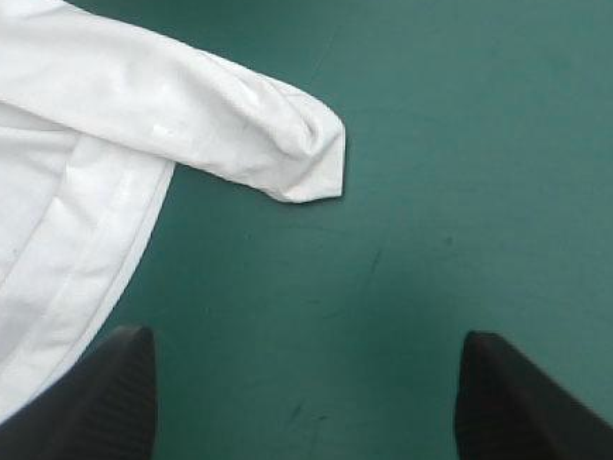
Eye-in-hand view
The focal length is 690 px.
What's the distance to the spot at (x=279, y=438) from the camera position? about 34.7 centimetres
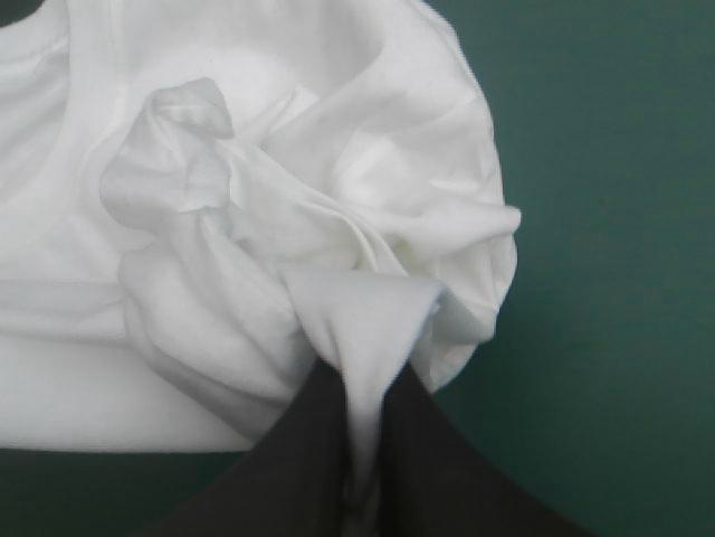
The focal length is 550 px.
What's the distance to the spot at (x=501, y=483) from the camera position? about 7.2 centimetres
